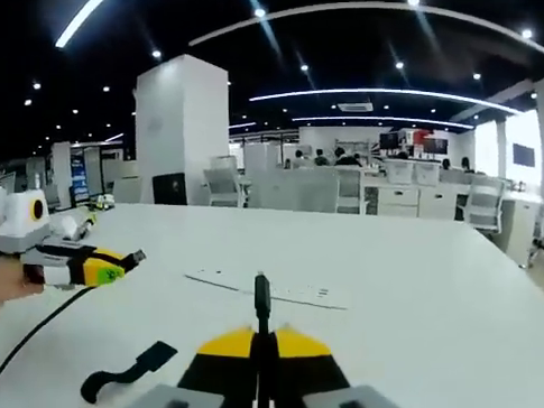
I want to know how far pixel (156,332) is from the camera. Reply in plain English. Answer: Along the camera's viewing axis, pixel (156,332) is 252 mm out.
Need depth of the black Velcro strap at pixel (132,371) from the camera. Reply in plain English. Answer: The image puts the black Velcro strap at pixel (132,371) at a depth of 176 mm.
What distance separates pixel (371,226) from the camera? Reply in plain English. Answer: From the viewpoint of this photo, pixel (371,226) is 718 mm away.
